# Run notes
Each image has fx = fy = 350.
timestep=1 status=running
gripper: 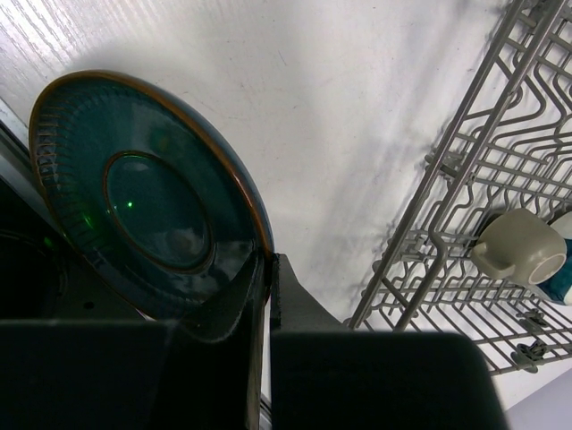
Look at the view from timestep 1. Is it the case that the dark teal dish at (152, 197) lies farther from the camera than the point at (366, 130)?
nope
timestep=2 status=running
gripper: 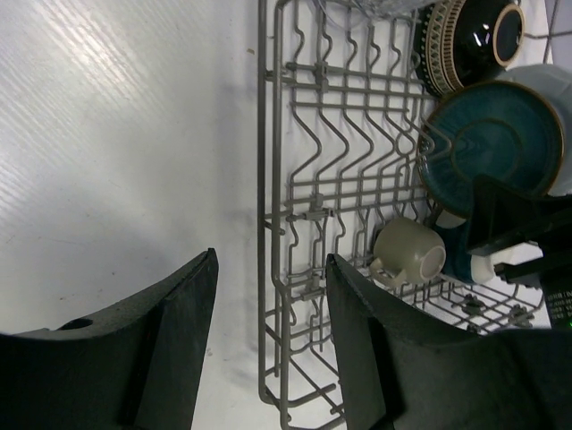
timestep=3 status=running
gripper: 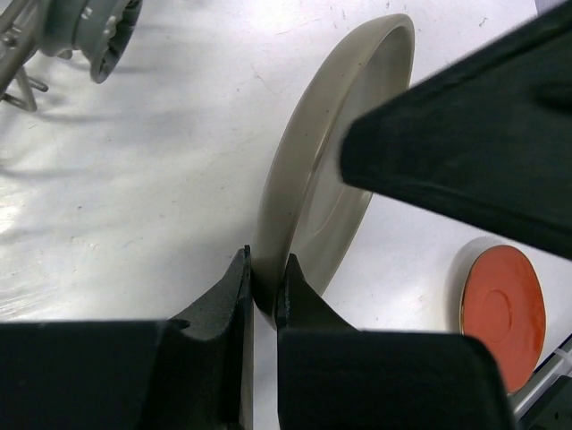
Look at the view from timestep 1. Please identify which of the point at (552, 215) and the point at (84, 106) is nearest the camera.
the point at (84, 106)
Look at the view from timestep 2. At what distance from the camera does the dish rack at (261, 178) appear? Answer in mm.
307 mm
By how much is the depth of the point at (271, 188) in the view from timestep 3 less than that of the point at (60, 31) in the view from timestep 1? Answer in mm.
57 mm
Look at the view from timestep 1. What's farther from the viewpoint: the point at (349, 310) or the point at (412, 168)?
the point at (349, 310)
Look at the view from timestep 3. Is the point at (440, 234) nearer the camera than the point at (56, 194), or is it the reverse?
the point at (56, 194)
